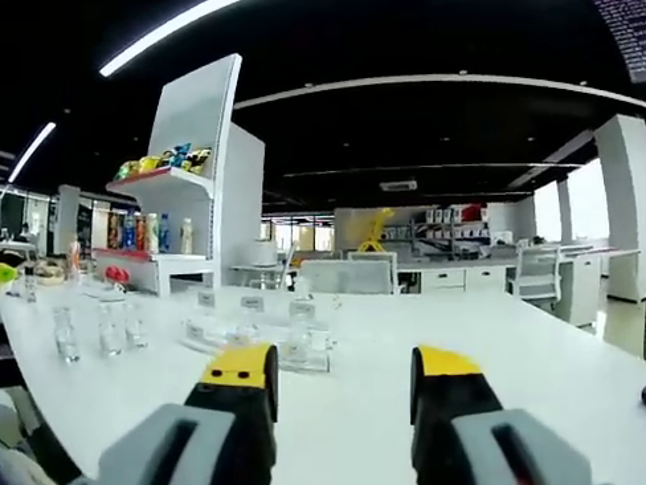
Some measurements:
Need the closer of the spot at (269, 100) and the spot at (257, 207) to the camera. The spot at (269, 100).
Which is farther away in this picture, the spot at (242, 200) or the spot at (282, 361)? The spot at (242, 200).
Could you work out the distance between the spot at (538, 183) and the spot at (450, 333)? 5.87 metres.
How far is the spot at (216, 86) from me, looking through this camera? 1.34 metres.
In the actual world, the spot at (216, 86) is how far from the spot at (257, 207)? 2.55 metres.
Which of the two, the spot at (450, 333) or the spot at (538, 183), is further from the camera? The spot at (538, 183).
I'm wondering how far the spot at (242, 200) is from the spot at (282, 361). 3.31 metres.
